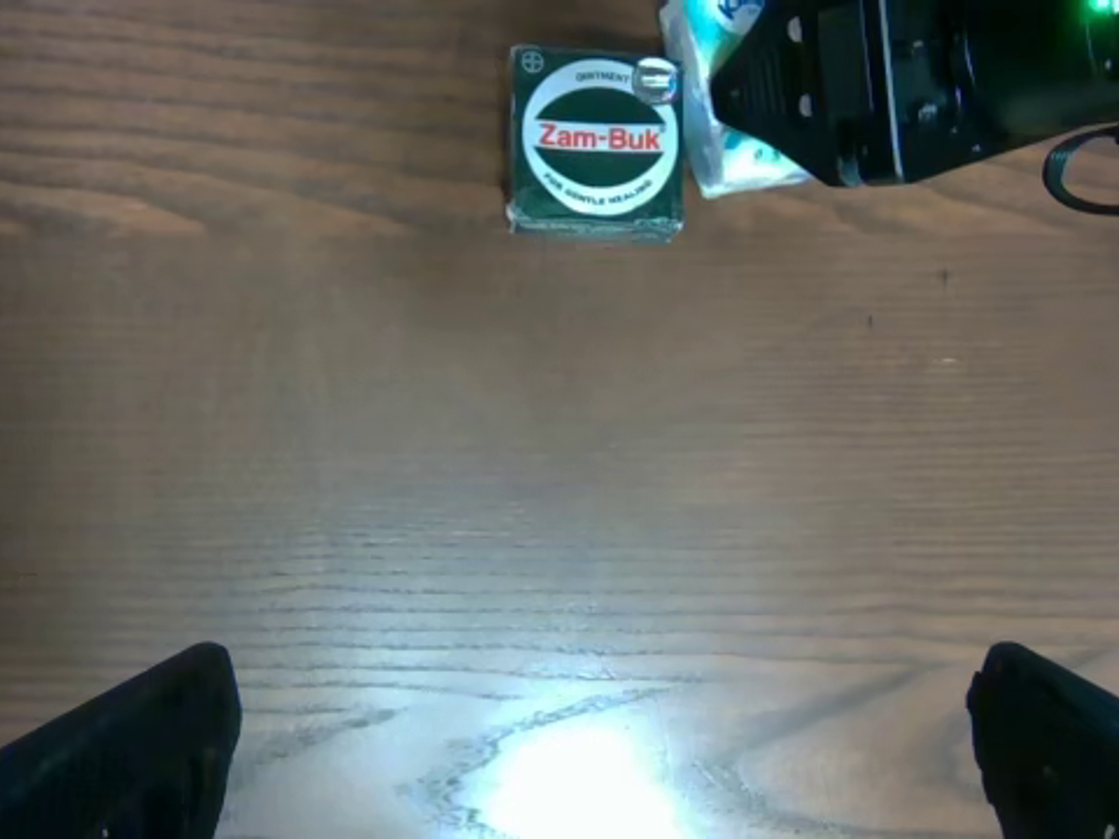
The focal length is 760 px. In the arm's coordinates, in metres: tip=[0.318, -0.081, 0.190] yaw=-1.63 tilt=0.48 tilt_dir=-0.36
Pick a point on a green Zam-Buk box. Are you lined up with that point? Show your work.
Green Zam-Buk box: pixel (597, 108)
Spot straight below the gripper: (518, 507)
Gap right in the image ≈ 0.025 m
Gap up in the image ≈ 0.146 m
Image right, in the arm's axes = (cos(yaw), sin(yaw)) = (cos(-1.63), sin(-1.63)) = (-0.059, -0.998)
Image up, in the arm's axes = (-sin(yaw), cos(yaw)) = (0.998, -0.059)
Move = gap right · image right + gap up · image up = 0.025 · (-0.059, -0.998) + 0.146 · (0.998, -0.059) = (0.144, -0.034) m
Target = tip + move = (0.318, -0.081) + (0.144, -0.034) = (0.462, -0.115) m
Length of the move = √(0.144² + (-0.034)²) = 0.148 m
Lined up (within 0.02 m)? 0.148 ≥ 0.02, so no
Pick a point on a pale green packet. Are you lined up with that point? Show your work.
Pale green packet: pixel (721, 173)
Spot straight below the gripper: (518, 507)
Gap right in the image ≈ 0.070 m
Gap up in the image ≈ 0.123 m
Image right, in the arm's axes = (cos(yaw), sin(yaw)) = (cos(-1.63), sin(-1.63)) = (-0.059, -0.998)
Image up, in the arm's axes = (-sin(yaw), cos(yaw)) = (0.998, -0.059)
Move = gap right · image right + gap up · image up = 0.070 · (-0.059, -0.998) + 0.123 · (0.998, -0.059) = (0.119, -0.077) m
Target = tip + move = (0.318, -0.081) + (0.119, -0.077) = (0.437, -0.158) m
Length of the move = √(0.119² + (-0.077)²) = 0.142 m
Lined up (within 0.02 m)? 0.142 ≥ 0.02, so no
